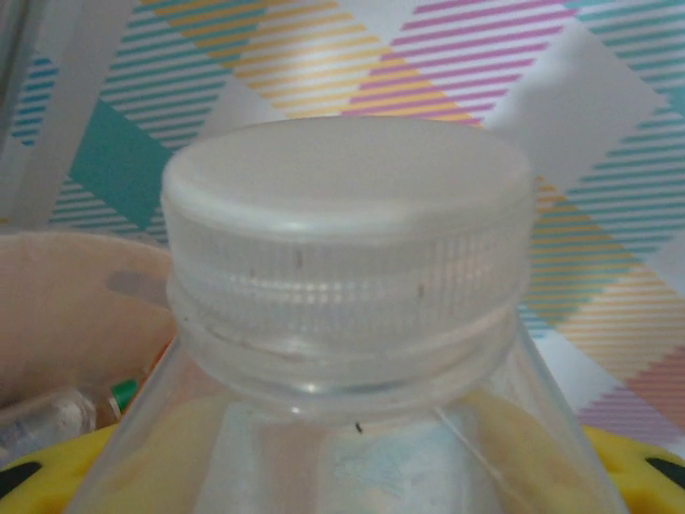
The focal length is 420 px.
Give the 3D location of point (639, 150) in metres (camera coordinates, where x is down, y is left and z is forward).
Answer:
(-0.079, -0.222, 0.305)

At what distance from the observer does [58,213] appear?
41.2 centimetres

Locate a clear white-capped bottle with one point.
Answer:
(348, 268)

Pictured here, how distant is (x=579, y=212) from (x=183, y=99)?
13.08 inches

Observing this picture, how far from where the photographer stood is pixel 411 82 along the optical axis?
1.020 ft

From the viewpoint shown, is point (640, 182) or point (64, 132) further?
point (64, 132)

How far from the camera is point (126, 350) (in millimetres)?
355

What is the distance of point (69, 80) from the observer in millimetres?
354

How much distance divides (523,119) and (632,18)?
0.282 ft

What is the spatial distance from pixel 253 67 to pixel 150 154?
0.404 feet

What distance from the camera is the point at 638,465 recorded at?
62 millimetres

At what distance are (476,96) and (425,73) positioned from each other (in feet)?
0.137

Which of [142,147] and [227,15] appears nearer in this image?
[227,15]

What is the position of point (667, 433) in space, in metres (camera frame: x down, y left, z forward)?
(0.167, -0.317, 0.398)

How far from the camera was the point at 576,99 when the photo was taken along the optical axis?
0.298 m

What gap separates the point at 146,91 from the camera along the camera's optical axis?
0.347 metres

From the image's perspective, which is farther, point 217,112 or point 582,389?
point 582,389

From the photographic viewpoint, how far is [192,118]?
35.0 cm
